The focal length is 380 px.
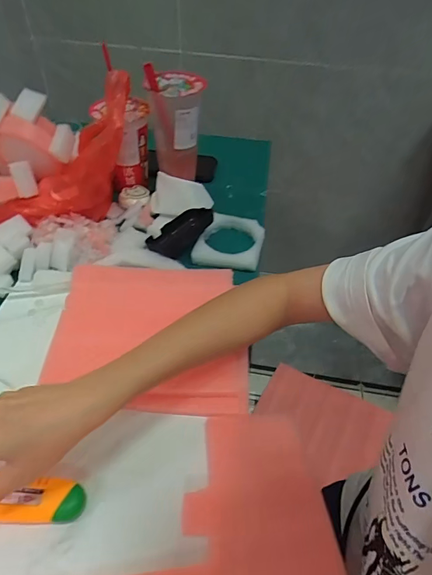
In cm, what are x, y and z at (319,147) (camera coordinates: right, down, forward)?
(35.0, -47.7, 128.6)

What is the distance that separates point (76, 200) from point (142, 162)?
0.496 feet

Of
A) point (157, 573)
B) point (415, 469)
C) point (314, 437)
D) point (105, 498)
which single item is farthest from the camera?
point (314, 437)

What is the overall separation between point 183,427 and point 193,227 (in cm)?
29.2

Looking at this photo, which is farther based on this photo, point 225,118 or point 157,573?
point 225,118

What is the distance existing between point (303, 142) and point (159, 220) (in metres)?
0.849

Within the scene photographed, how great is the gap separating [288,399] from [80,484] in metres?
0.920

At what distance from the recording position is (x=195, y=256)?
0.524 meters

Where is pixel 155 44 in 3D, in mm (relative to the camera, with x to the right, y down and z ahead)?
(-156, -629, 980)

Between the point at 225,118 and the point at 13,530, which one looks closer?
the point at 13,530

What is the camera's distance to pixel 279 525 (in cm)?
31.3

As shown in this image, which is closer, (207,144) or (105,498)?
(105,498)

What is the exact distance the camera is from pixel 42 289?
47.1cm

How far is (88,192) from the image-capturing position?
0.514 metres

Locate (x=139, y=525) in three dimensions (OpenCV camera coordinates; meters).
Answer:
(-0.064, 0.198, 0.315)

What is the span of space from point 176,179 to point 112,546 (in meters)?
0.462

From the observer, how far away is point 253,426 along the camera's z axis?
1.227ft

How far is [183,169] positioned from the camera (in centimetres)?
62.5

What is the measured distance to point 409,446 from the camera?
26.8 centimetres

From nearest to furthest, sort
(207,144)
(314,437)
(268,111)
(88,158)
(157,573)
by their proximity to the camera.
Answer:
(157,573)
(88,158)
(207,144)
(314,437)
(268,111)

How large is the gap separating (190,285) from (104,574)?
0.969 ft

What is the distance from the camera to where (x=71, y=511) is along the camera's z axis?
1.021ft

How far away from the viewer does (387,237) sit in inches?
52.14
